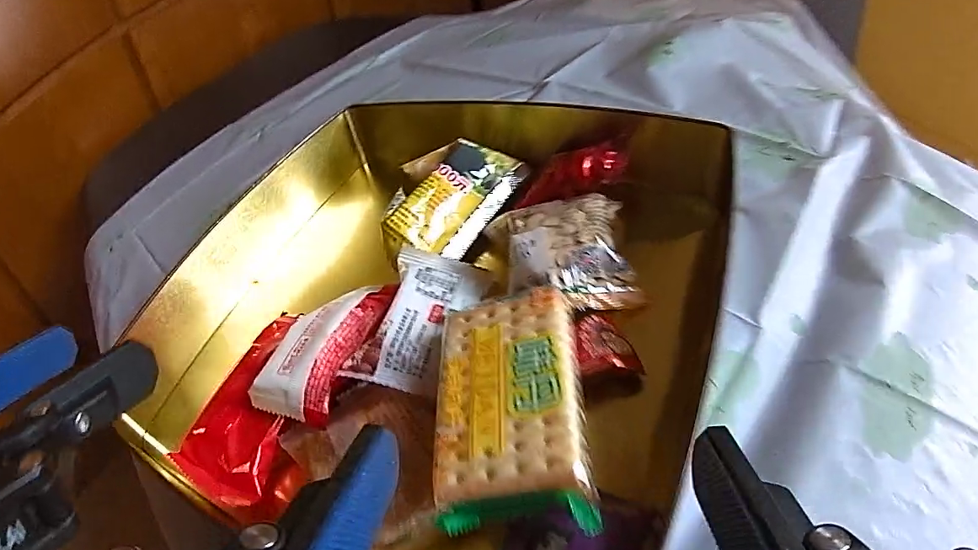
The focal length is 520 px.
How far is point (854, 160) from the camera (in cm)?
29.7
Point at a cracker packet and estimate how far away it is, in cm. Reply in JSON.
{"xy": [511, 452], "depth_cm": 14.2}
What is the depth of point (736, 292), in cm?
23.1
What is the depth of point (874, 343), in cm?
20.6
